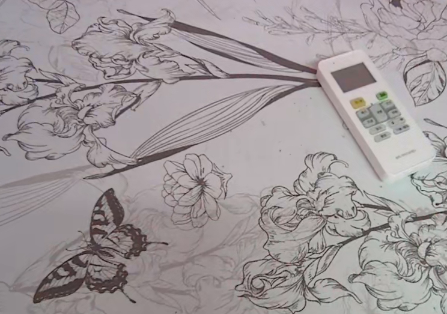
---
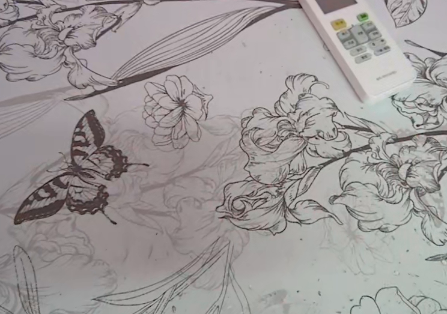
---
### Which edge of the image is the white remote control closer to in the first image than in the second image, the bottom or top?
bottom

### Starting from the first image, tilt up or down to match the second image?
down

